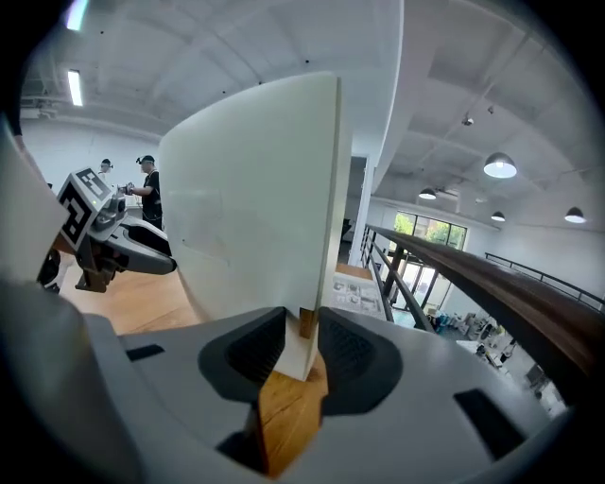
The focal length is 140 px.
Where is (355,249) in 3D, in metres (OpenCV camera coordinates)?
(1.048, 0.207, 2.712)

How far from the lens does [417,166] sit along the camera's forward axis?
11.510ft

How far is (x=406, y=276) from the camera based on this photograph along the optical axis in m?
4.86

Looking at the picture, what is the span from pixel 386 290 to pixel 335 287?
1.816 feet

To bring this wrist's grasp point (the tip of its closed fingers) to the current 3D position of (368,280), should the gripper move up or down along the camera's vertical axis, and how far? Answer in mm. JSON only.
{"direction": "down", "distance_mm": 102}

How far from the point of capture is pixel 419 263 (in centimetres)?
469.5

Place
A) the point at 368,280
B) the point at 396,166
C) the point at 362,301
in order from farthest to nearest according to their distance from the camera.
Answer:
1. the point at 396,166
2. the point at 368,280
3. the point at 362,301

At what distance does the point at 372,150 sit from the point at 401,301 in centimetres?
537.0

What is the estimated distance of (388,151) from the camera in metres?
1.67

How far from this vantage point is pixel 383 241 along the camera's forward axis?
4.93 metres

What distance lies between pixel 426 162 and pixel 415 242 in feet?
15.21

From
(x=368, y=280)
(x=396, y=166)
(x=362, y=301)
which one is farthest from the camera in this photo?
(x=396, y=166)

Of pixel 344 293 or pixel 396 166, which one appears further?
pixel 396 166

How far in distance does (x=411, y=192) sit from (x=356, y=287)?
18.160 feet

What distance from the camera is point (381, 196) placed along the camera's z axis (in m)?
4.64

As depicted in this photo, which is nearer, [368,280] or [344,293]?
[344,293]

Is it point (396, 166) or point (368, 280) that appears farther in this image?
point (396, 166)

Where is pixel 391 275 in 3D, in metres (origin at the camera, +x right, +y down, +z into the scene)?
(0.525, 0.218, 0.747)

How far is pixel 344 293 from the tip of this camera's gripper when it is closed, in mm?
332

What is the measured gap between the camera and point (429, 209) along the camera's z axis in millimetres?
3875

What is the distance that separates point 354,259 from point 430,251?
2.51 m

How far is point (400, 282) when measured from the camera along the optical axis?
61.1cm

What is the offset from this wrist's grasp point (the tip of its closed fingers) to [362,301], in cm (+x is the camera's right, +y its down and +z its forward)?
(17.2, 12.0, 25.2)

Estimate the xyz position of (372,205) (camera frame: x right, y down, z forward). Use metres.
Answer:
(2.639, -1.249, 4.981)

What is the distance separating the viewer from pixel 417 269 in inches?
185.26

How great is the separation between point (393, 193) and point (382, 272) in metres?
2.85
